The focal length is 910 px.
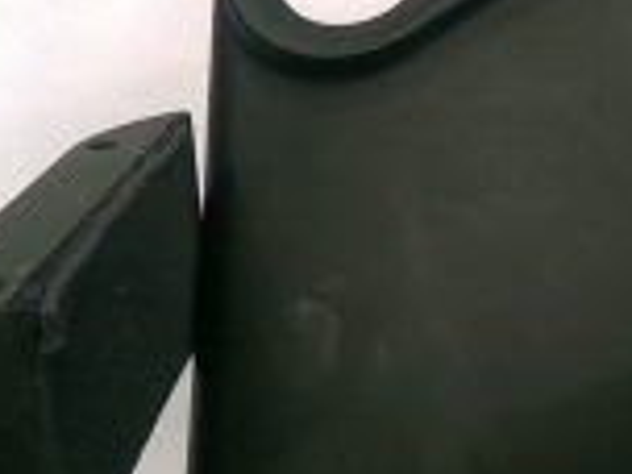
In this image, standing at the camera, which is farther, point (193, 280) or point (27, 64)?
point (27, 64)

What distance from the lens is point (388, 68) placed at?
3.70 inches

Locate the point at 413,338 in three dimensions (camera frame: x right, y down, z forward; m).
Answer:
(0.010, 0.010, 0.087)

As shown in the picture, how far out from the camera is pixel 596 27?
3.52 inches

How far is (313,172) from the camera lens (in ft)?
0.308

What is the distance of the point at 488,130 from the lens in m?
0.090

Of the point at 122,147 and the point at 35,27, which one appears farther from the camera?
the point at 35,27

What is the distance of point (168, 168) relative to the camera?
3.52 inches

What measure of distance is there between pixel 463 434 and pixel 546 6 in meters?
0.044

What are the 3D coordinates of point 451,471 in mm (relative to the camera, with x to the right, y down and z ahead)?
(13, 21, 84)

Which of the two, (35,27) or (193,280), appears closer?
(193,280)

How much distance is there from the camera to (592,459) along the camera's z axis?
0.081 metres

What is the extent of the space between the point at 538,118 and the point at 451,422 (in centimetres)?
3.1

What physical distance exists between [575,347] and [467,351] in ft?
0.033

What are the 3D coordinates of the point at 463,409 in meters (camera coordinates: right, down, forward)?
(0.014, 0.016, 0.085)

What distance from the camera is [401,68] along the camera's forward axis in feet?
0.307

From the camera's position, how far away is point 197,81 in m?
0.212

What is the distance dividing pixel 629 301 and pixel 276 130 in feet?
0.131

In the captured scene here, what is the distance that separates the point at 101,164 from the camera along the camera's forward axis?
0.285 ft

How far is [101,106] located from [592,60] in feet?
0.465
